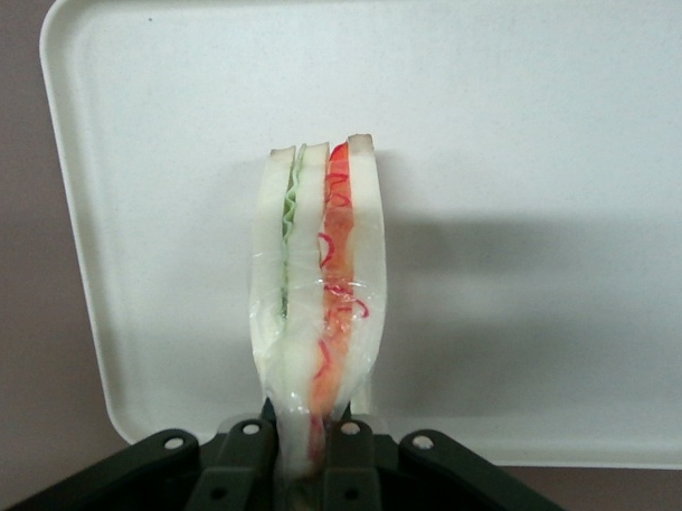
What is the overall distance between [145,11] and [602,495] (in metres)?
0.38

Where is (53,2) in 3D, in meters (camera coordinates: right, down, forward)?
(-0.144, -0.127, 0.219)

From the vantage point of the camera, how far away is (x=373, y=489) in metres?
0.09

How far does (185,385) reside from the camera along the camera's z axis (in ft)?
0.89

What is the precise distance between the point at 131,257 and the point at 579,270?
25.2 centimetres

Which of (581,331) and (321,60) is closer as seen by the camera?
(321,60)

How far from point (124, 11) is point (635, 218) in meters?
0.28

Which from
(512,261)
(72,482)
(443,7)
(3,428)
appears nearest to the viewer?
(72,482)

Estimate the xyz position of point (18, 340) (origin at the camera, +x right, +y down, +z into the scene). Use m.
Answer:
(-0.202, 0.053, 0.273)

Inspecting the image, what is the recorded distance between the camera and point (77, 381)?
0.28 m

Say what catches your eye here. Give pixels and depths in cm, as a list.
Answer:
- sandwich (319, 295): 14.2 cm
- tray (545, 150): 21.8 cm

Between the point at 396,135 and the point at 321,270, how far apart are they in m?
0.11

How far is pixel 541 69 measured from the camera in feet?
0.69

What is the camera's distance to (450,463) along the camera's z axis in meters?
0.10

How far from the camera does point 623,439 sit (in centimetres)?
25.8

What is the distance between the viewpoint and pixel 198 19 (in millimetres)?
215

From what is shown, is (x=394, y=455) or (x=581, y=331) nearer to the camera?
(x=394, y=455)

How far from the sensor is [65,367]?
10.82 inches
